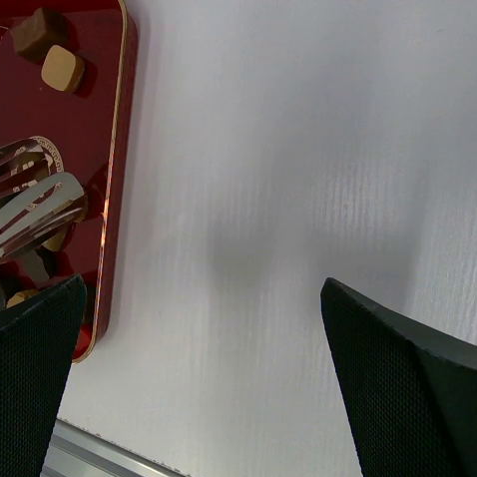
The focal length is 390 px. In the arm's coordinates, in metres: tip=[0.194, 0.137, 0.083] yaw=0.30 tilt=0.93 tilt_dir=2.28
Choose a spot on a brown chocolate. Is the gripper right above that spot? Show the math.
Brown chocolate: at (42, 30)
Going straight down, the gripper lands at: (264, 267)
Error right in the image ≈ -0.146 m
Error up in the image ≈ 0.149 m
Image right, in the arm's axes = (cos(yaw), sin(yaw)) = (cos(0.30), sin(0.30)) = (0.955, 0.296)
Image up, in the arm's axes = (-sin(yaw), cos(yaw)) = (-0.296, 0.955)
Move = error right × image right + error up × image up = -0.146 × (0.955, 0.296) + 0.149 × (-0.296, 0.955) = (-0.184, 0.099) m
Goal = tip + move = (0.194, 0.137) + (-0.184, 0.099) = (0.010, 0.236) m
Length of the move = √((-0.184)² + 0.099²) = 0.209 m
Lined up (within 0.02 m)? 0.209 ≥ 0.02, so no
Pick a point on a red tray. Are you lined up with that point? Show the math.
Red tray: at (2, 104)
Going straight down, the gripper lands at: (264, 267)
Error right in the image ≈ -0.207 m
Error up in the image ≈ 0.113 m
Image right, in the arm's axes = (cos(yaw), sin(yaw)) = (cos(0.30), sin(0.30)) = (0.955, 0.296)
Image up, in the arm's axes = (-sin(yaw), cos(yaw)) = (-0.296, 0.955)
Move = error right × image right + error up × image up = -0.207 × (0.955, 0.296) + 0.113 × (-0.296, 0.955) = (-0.231, 0.047) m
Goal = tip + move = (0.194, 0.137) + (-0.231, 0.047) = (-0.037, 0.184) m
Length of the move = √((-0.231)² + 0.047²) = 0.236 m
Lined up (within 0.02 m)? 0.236 ≥ 0.02, so no
